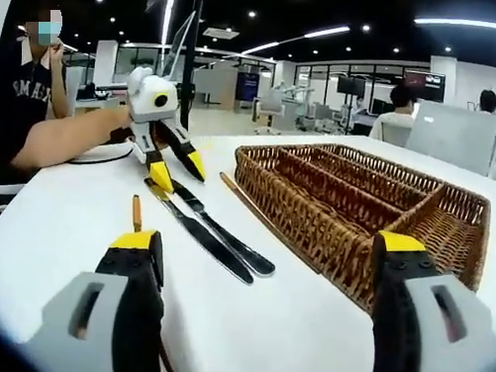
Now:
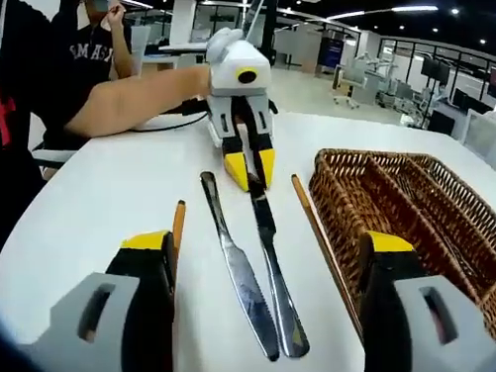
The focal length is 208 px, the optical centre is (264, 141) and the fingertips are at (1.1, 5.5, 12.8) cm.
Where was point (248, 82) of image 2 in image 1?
[162, 105]
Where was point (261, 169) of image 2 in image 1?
[193, 166]
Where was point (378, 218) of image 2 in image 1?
[297, 189]
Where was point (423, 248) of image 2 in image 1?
[339, 197]
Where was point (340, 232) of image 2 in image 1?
[265, 197]
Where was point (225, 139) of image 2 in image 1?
[148, 153]
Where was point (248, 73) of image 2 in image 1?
[161, 97]
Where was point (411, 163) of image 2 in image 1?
[319, 150]
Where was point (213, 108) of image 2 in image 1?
[135, 132]
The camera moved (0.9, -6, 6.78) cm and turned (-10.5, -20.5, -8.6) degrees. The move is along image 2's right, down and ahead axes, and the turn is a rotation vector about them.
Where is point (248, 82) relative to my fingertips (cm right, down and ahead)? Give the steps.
Same point in image 1: (162, 105)
Lens distortion: too large to triangulate
Depth ≈ 25.0 cm
Right of the camera ≈ -2.0 cm
Down from the camera ≈ -7.3 cm
Offset = (right, down, depth) − fingertips = (-2.0, -7.3, 25.0) − (1.1, 5.5, 12.8) = (-3.1, -12.8, 12.2) cm
Between the fingers? no
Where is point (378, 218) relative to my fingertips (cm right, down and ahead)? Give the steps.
Same point in image 1: (297, 189)
Lens distortion: too large to triangulate
Depth ≈ 21.3 cm
Right of the camera ≈ 13.9 cm
Down from the camera ≈ 9.3 cm
Offset = (right, down, depth) − fingertips = (13.9, 9.3, 21.3) − (1.1, 5.5, 12.8) = (12.8, 3.8, 8.5) cm
Between the fingers? no
